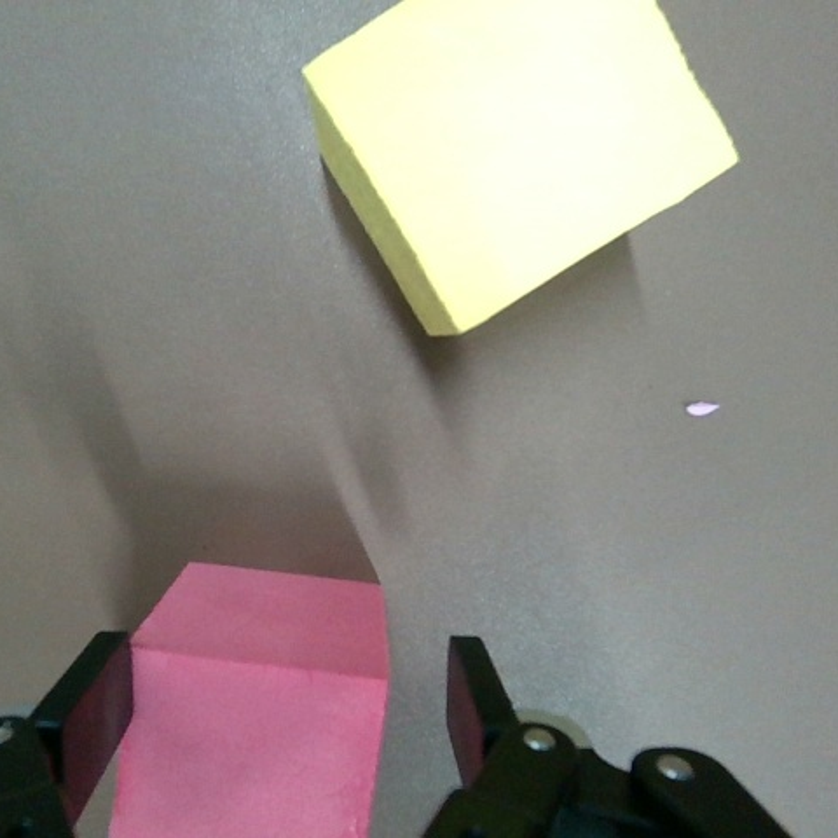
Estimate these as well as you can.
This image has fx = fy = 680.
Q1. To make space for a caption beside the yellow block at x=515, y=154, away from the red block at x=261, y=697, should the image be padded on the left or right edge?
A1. right

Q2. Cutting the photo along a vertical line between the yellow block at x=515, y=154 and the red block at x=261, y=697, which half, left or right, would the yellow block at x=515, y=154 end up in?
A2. right

